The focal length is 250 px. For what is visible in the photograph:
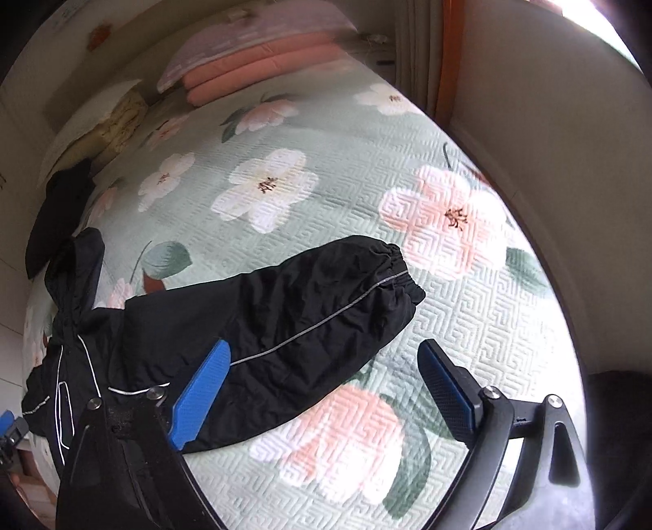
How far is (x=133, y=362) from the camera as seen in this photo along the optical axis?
24.6 cm

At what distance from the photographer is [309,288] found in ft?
0.894

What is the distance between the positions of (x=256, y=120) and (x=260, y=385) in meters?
0.606

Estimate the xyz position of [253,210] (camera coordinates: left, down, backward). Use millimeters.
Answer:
(118, -99, -391)

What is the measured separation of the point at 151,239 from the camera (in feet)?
1.295

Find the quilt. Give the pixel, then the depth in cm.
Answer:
(469, 318), 24.2 cm

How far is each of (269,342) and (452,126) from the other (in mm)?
1599

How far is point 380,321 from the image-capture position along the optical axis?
0.829ft

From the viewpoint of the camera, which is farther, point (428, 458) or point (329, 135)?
point (329, 135)

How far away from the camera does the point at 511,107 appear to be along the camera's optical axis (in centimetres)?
65.5

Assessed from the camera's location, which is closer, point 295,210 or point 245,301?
point 245,301

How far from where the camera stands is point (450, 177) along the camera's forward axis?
35.5cm

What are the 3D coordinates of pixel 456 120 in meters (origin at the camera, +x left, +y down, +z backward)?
(-0.781, -0.900, -1.144)

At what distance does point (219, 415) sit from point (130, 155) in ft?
3.092

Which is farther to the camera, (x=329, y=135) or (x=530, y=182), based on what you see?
(x=530, y=182)

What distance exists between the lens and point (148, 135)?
27.20 inches

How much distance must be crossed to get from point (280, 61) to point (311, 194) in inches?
27.25

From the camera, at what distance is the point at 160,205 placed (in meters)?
0.446
